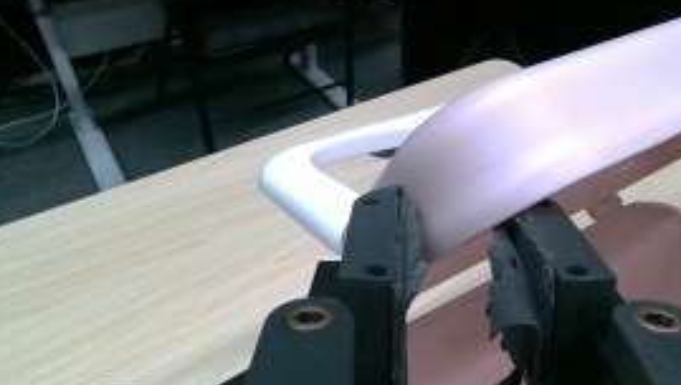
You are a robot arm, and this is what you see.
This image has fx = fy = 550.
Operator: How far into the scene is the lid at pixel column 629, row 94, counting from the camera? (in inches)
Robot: 3.9
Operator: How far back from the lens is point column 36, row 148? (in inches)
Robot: 67.3
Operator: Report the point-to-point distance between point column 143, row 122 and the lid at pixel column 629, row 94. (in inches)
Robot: 72.2
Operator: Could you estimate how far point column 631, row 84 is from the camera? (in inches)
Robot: 4.0
